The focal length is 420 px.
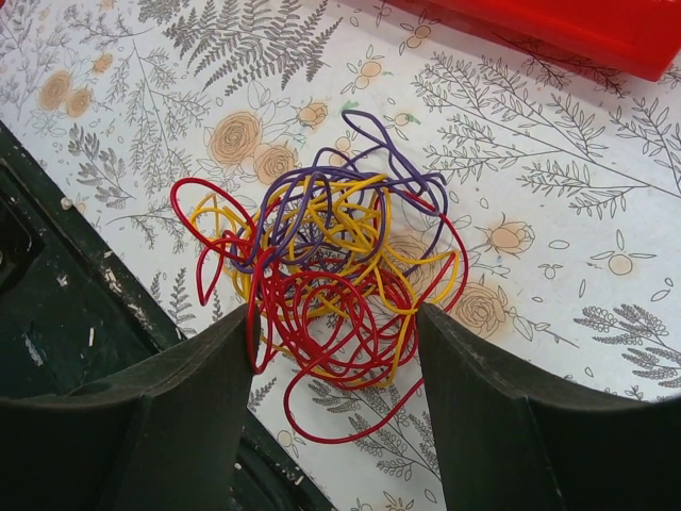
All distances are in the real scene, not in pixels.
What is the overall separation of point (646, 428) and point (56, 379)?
33.1 cm

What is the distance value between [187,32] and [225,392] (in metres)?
0.315

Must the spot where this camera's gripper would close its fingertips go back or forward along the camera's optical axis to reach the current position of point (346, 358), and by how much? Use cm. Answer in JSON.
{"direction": "forward", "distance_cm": 6.3}

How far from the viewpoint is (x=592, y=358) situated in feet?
0.575

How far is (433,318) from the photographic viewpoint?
124 millimetres

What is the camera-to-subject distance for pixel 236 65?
294 millimetres

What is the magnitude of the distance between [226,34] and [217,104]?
2.38 inches

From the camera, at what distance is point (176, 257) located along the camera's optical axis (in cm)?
26.8

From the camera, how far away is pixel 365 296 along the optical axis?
21.4 cm

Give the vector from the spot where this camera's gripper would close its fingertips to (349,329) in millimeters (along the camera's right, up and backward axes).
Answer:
(6, -16, -66)

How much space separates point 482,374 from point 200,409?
5.9 cm

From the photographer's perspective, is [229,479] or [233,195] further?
[233,195]

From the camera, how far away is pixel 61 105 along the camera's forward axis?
14.06 inches

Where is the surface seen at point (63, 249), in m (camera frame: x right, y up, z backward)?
(-0.213, 0.008, -0.317)

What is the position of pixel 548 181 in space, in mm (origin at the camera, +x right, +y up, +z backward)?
(100, 38, -200)

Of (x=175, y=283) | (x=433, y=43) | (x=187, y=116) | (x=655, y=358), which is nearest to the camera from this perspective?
(x=655, y=358)

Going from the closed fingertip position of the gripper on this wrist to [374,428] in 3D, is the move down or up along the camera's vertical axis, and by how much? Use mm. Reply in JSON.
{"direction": "down", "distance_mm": 61}

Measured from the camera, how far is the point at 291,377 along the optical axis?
0.220m

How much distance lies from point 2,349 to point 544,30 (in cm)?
40.0

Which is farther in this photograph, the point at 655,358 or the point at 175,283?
the point at 175,283

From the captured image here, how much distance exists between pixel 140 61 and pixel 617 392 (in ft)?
1.265

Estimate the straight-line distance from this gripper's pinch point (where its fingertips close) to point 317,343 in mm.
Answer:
75

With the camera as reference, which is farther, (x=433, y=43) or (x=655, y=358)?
(x=433, y=43)

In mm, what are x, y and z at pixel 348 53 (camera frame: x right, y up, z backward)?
(5, 130, -262)

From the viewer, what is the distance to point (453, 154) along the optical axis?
0.220 meters

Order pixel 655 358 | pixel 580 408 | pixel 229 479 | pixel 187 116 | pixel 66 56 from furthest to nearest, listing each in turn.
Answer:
1. pixel 66 56
2. pixel 187 116
3. pixel 655 358
4. pixel 229 479
5. pixel 580 408

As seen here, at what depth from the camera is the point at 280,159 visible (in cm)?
25.9
